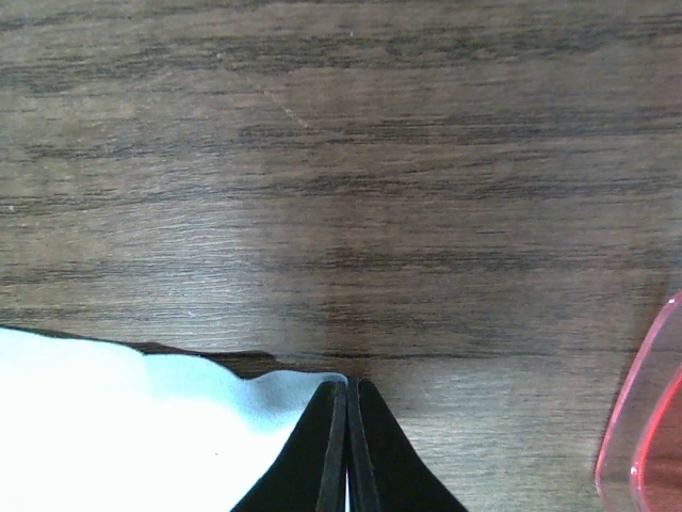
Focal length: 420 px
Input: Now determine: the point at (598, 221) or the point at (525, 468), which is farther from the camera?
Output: the point at (525, 468)
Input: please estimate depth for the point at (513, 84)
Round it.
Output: 7 cm
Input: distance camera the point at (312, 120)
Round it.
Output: 7 cm
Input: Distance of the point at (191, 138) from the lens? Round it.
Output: 7 cm
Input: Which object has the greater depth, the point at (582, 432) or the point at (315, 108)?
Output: the point at (582, 432)
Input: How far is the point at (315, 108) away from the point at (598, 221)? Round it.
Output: 6 cm
